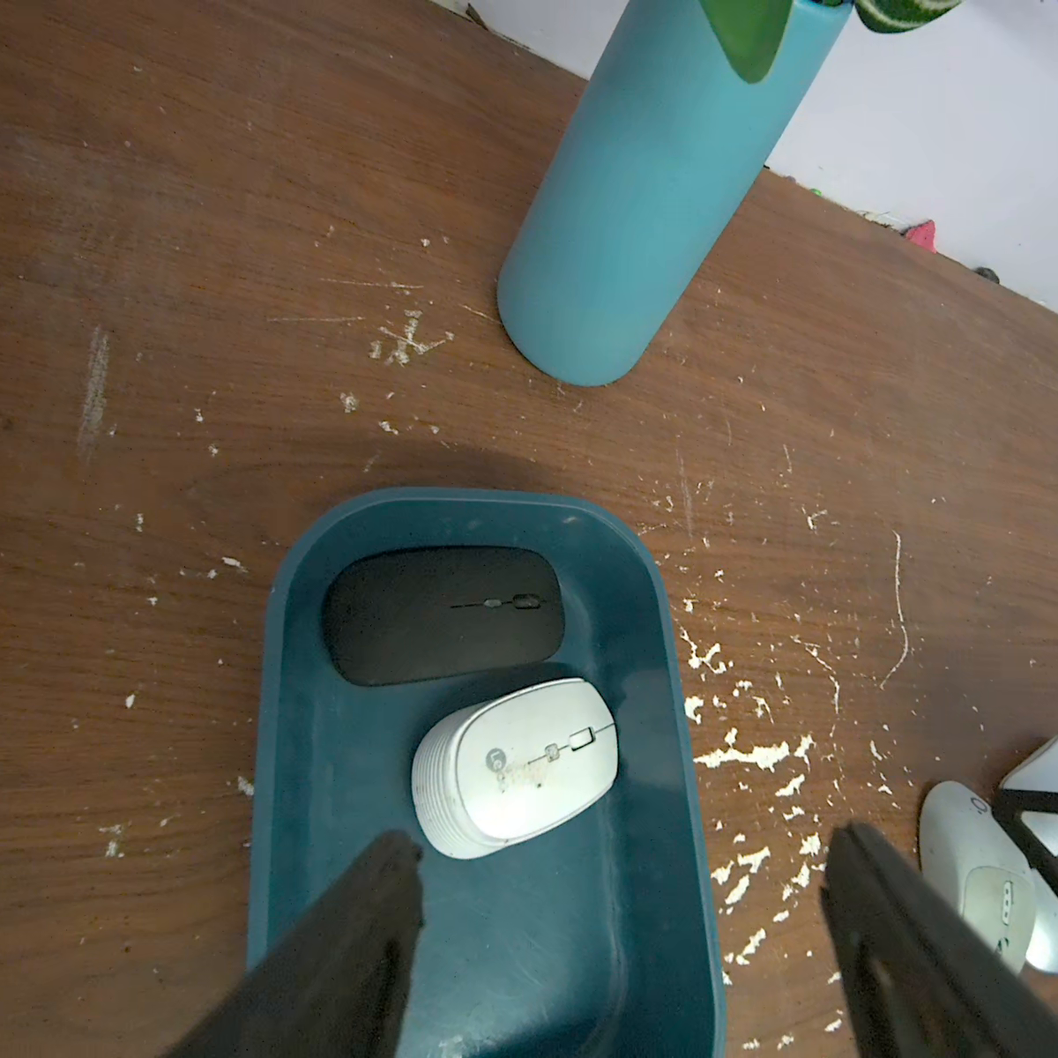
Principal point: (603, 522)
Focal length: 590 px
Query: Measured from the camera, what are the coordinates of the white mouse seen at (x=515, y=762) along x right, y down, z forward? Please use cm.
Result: [-4.1, 9.6, 25.4]
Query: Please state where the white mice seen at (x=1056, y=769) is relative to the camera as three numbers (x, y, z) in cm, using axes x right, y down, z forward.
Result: [32.0, 16.7, 42.7]
